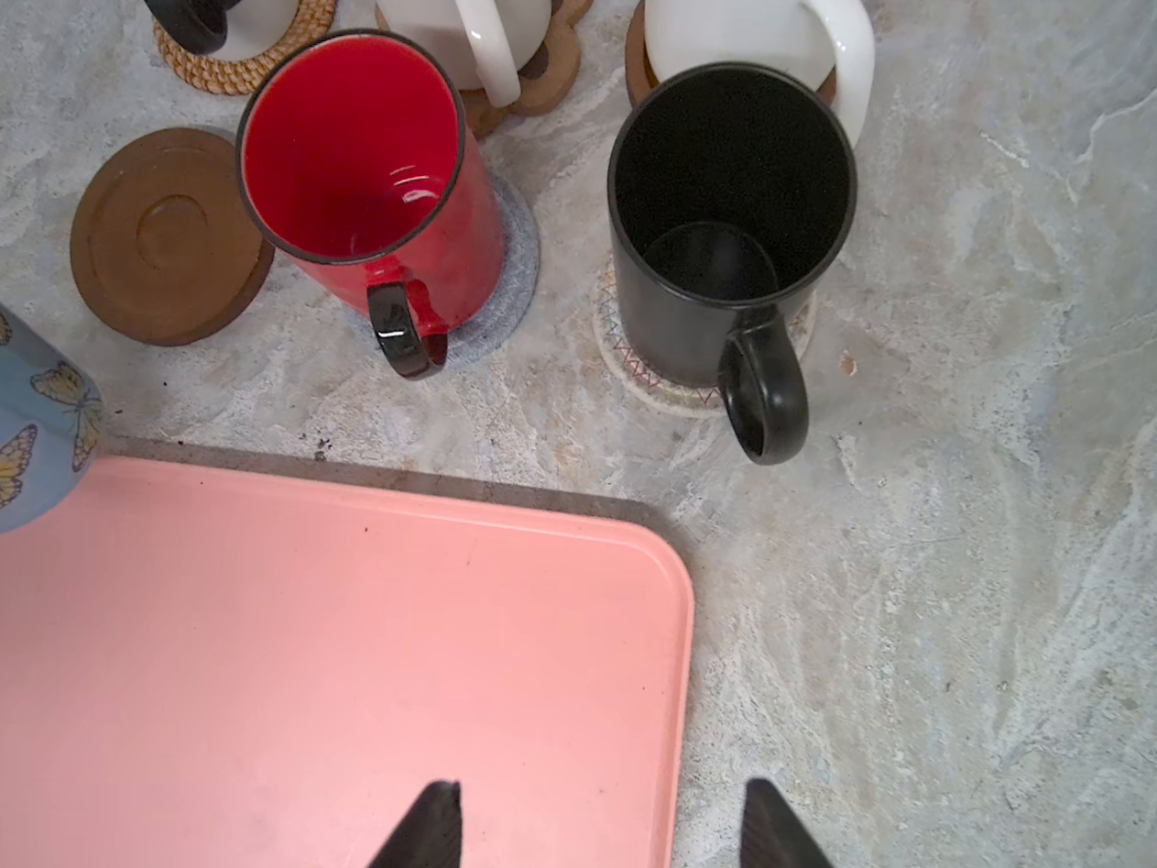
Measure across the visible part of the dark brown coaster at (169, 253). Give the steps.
Real size ≈ 11.3 cm
Edges: (128, 145), (201, 339)
Apparent size = √((201 − 128)² + (339 − 145)²) = 207 px
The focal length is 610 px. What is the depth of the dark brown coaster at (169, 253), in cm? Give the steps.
Distance = focal length × real size / apparent size = 610 × 11.3 / 207 = 33.3 cm
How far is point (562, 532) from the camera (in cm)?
29.2
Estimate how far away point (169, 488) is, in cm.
31.4
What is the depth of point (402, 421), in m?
0.310
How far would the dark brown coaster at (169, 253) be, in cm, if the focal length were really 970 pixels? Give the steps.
Distance = focal length × real size / apparent size = 970 × 11.3 / 207 = 53.0 cm
